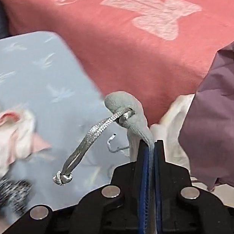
By how much does the camera's distance to the grey drawstring pouch near [135, 127] exceed its distance to pixel [166, 187]? Roughly is fine. Tell me briefly.
=> Around 3 cm, I think.
Is pixel [152, 160] further away from the camera than pixel [84, 77]? True or false?
=> False
Is pixel [205, 63] nearer to the camera than pixel [3, 23], or the other way round? Tell me briefly.
=> Going with pixel [205, 63].
I want to know how far pixel [69, 36] is from the camera. Roughly is fine. Tell me briefly.
=> I'd estimate 53 cm.
Pixel [174, 28] is how far from the camera? Roughly is fine. Tell me briefly.
=> Pixel [174, 28] sits about 50 cm away.
Based on this photo, what's the distance between pixel [166, 187] and the grey drawstring pouch near [135, 127]? Roughly is fine. Tell me briefly.
=> Roughly 4 cm.
